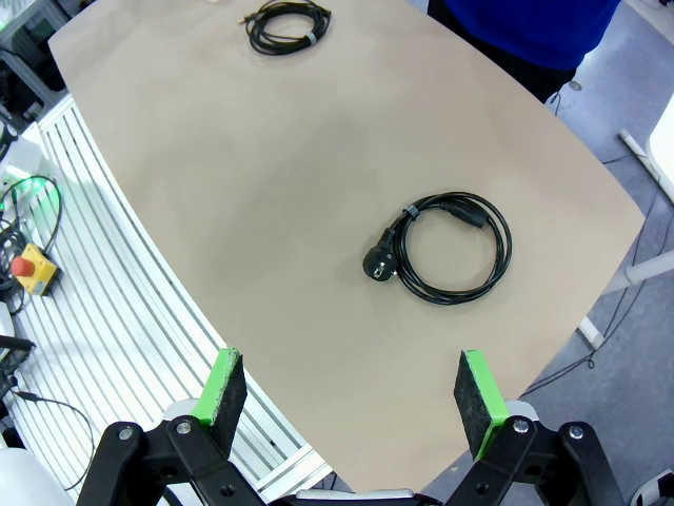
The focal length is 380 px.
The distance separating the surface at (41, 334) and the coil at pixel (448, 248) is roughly 780 mm.
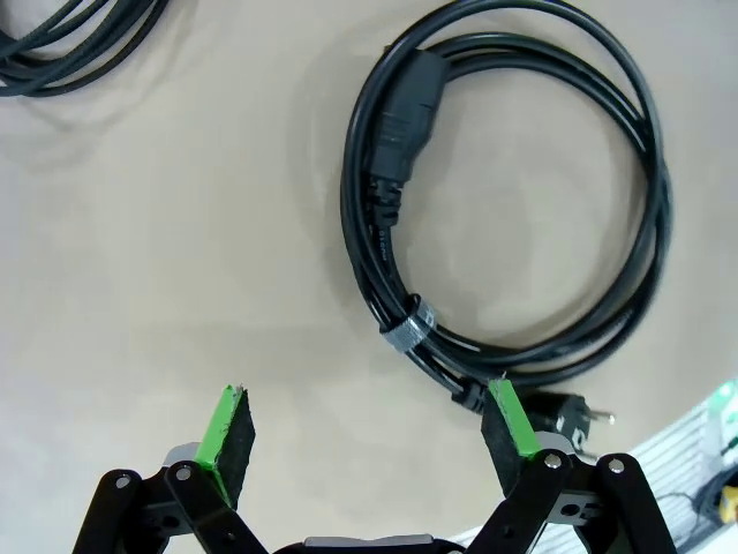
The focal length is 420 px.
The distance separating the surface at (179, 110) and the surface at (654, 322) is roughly 243 mm.
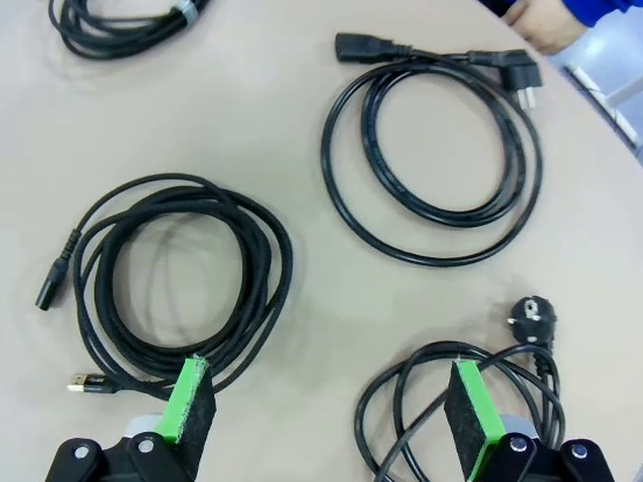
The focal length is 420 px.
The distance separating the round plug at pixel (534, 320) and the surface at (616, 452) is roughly 197 mm.
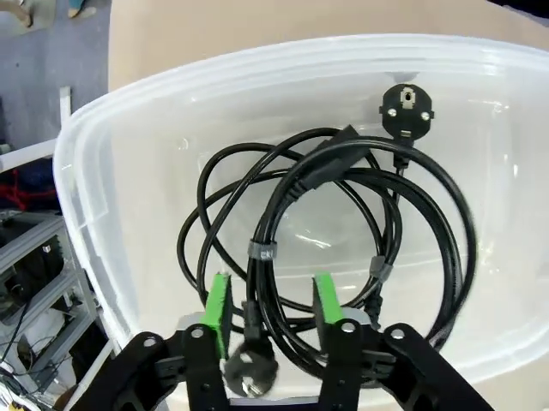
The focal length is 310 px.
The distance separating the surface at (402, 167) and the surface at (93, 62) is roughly 1359 mm.
